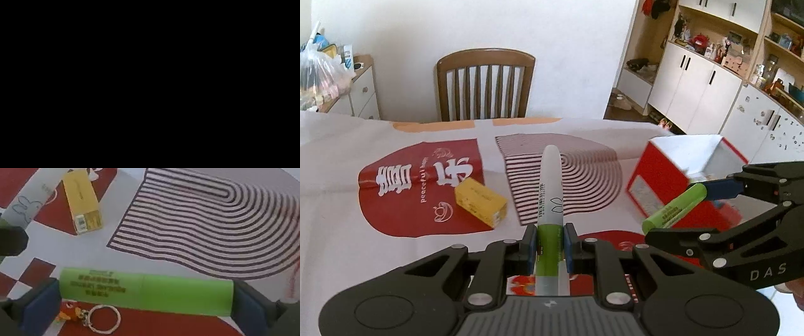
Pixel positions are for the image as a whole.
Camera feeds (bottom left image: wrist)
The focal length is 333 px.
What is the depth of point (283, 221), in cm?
35.3
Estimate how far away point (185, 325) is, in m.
0.28
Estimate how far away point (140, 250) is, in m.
0.33
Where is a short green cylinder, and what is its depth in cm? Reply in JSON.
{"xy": [146, 290], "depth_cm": 13.0}
